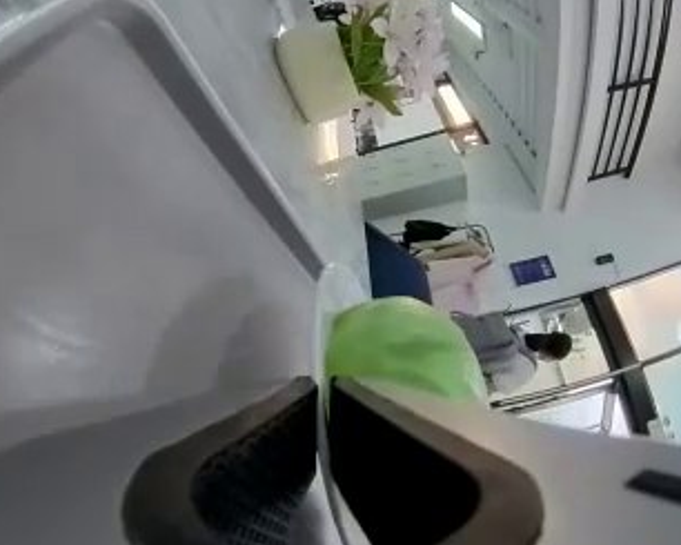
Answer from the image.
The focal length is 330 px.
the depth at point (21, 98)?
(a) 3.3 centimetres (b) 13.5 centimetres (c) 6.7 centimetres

c

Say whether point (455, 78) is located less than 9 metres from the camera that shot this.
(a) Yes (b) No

a

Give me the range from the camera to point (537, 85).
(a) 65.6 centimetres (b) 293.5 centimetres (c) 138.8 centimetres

b

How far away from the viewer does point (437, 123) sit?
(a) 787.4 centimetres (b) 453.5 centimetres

b

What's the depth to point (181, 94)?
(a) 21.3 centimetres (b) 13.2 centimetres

b

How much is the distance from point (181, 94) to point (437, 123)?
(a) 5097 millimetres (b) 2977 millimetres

a

